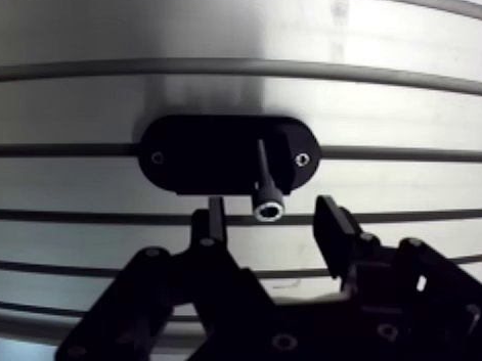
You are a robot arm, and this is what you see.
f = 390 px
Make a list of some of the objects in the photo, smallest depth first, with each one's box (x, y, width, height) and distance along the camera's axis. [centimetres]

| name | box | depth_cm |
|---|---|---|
| metal socket head bolt | [254, 200, 30, 22] | 18.9 |
| black oval plate | [138, 115, 183, 80] | 21.8 |
| metal socket head bolt | [295, 152, 16, 15] | 22.2 |

